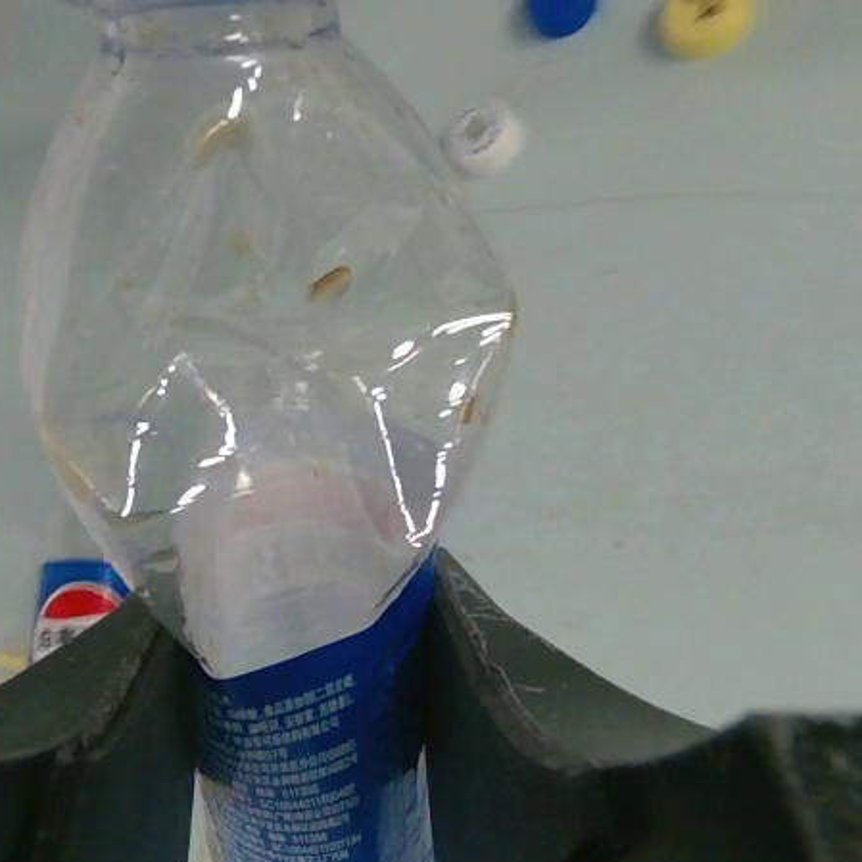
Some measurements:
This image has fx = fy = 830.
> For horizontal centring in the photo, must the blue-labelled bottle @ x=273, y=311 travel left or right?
right
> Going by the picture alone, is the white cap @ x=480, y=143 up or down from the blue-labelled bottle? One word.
up
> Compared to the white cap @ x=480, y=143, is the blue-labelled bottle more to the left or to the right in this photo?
left
